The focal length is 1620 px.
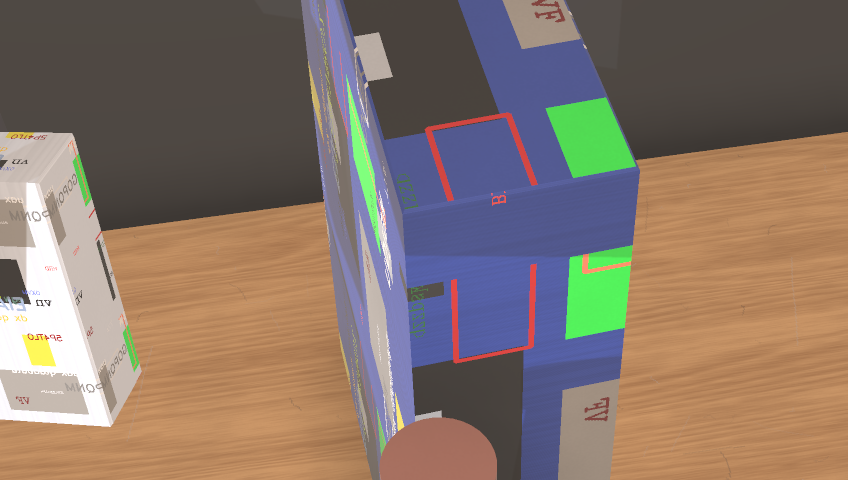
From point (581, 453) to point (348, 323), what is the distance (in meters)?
0.185

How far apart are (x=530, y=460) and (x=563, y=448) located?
1.0 centimetres

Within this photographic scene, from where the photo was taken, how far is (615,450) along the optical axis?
0.690 metres

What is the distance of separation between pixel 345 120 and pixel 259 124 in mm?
280

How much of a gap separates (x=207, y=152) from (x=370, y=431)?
197mm

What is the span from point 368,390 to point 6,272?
7.15 inches

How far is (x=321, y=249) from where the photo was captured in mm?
771

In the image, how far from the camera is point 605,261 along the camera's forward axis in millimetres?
418

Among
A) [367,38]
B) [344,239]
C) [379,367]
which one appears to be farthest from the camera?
[344,239]

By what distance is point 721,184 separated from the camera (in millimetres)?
791

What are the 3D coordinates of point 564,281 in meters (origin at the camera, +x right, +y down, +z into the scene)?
(0.036, 0.011, 0.421)

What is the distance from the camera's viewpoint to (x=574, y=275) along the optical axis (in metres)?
0.420

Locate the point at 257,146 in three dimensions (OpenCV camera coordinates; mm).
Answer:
(-80, -45, 777)

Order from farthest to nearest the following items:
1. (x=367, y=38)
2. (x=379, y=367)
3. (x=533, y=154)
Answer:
(x=379, y=367) → (x=367, y=38) → (x=533, y=154)

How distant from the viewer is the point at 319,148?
62.6 centimetres

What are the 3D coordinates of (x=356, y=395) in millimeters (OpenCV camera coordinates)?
(-28, 65, 683)

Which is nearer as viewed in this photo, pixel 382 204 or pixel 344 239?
pixel 382 204

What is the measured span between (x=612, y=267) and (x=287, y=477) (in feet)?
0.988

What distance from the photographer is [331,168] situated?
1.916 ft

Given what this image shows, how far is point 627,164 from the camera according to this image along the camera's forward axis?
15.57 inches

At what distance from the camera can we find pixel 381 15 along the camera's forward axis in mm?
435

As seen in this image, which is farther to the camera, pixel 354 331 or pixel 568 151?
pixel 354 331
